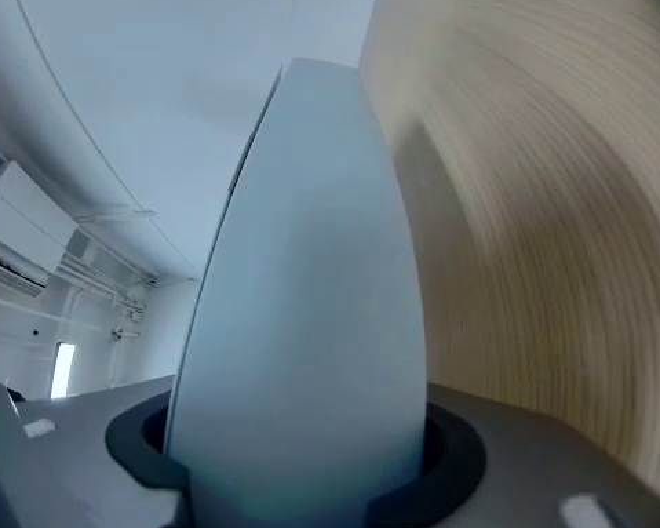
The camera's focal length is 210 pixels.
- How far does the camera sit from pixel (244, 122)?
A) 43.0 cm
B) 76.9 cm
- B
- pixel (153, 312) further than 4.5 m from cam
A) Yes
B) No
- B
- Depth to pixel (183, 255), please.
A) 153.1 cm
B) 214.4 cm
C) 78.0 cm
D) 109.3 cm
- B
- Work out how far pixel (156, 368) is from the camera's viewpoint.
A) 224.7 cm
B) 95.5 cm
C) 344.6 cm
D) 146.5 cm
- A
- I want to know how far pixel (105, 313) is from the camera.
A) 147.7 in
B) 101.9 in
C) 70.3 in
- C
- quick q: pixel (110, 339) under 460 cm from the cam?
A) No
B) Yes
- B
